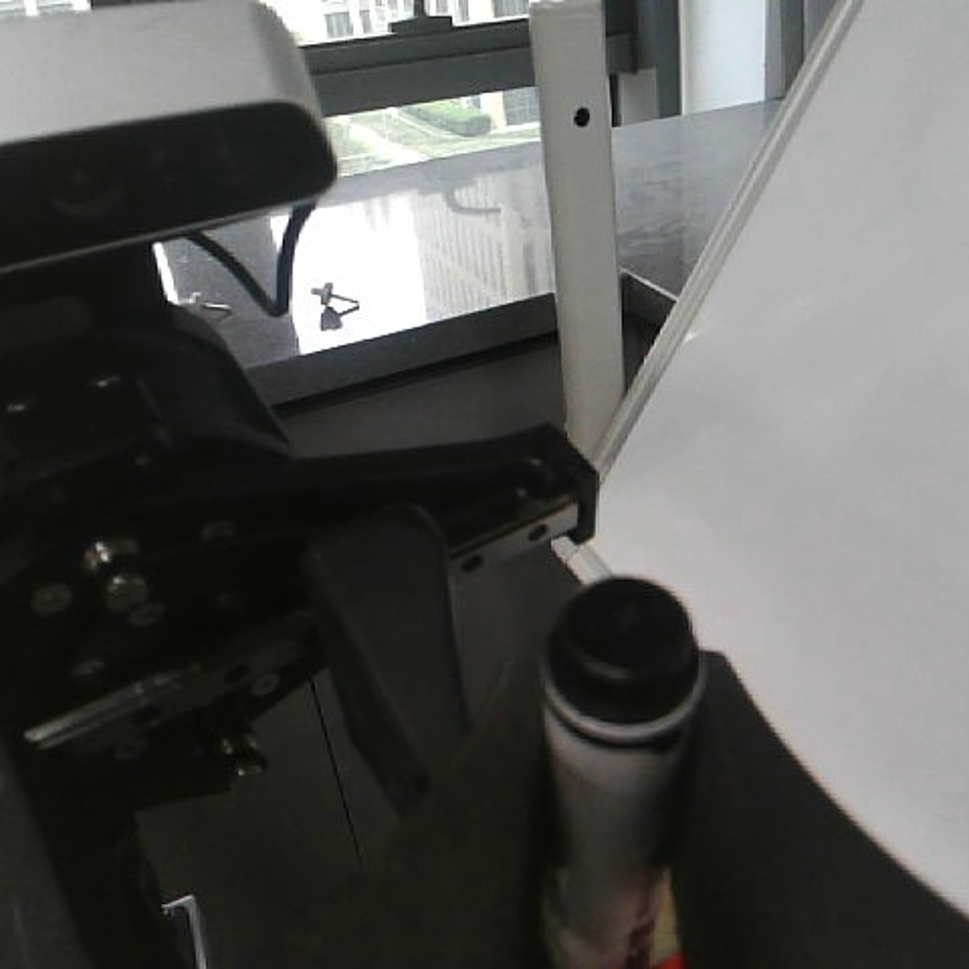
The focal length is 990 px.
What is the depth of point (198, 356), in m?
0.191
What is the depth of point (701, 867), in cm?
8.9
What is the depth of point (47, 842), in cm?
13.1
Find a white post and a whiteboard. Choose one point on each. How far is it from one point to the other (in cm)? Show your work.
White post: pixel (568, 49), depth ≈ 50.0 cm
Whiteboard: pixel (931, 449), depth ≈ 42.5 cm
Gap in the image plane ≈ 25.7 cm
Depth gap = 50.0 - 42.5 = 7.5 cm
Total distance = √(gap in the image plane² + depth gap²) = √(25.7² + 7.5²) = 26.8 cm
